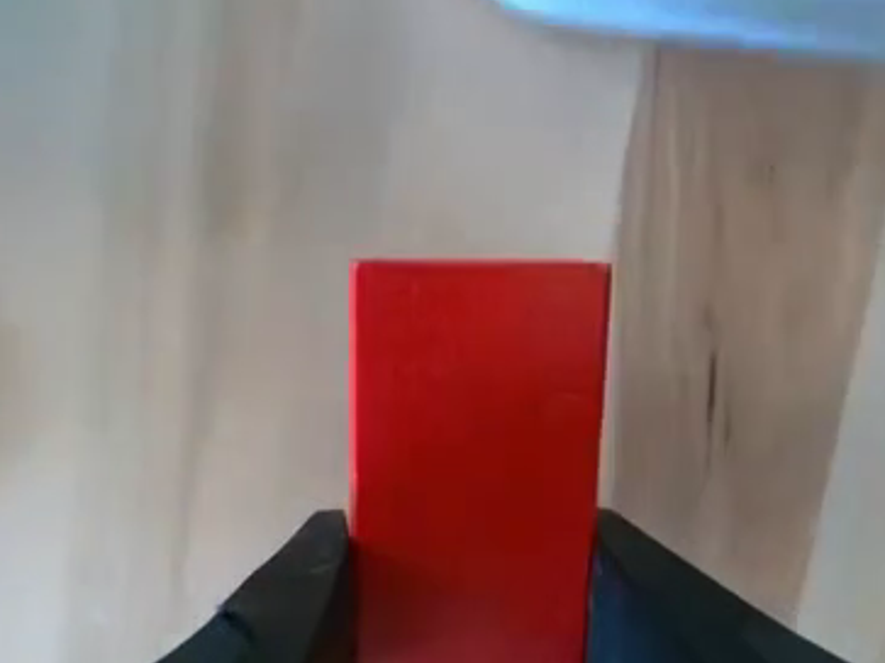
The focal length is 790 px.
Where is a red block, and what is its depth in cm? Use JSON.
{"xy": [476, 335], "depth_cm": 8.5}
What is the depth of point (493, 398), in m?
0.09
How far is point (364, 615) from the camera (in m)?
0.09
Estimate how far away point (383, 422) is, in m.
0.09
